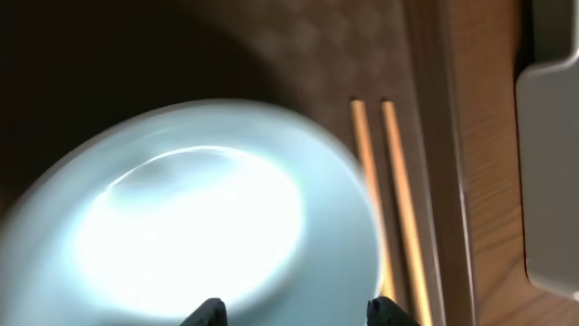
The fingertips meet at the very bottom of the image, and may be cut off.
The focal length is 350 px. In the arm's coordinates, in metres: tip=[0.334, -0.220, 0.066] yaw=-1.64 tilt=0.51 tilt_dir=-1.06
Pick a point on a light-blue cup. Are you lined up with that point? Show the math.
Light-blue cup: pixel (205, 205)
Going straight down, the gripper lands at: (231, 242)
Error right in the picture ≈ -0.010 m
Error up in the picture ≈ 0.017 m
Picture right, in the arm's axes = (cos(yaw), sin(yaw)) = (cos(-1.64), sin(-1.64)) = (-0.069, -0.998)
Picture up, in the arm's axes = (-sin(yaw), cos(yaw)) = (0.998, -0.069)
Move = error right × picture right + error up × picture up = -0.010 × (-0.069, -0.998) + 0.017 × (0.998, -0.069) = (0.018, 0.009) m
Goal = tip + move = (0.334, -0.220) + (0.018, 0.009) = (0.352, -0.211) m
Length of the move = √(0.018² + 0.009²) = 0.02012 m
Lined up (within 0.02 m)? 0.02012 ≥ 0.02, so no
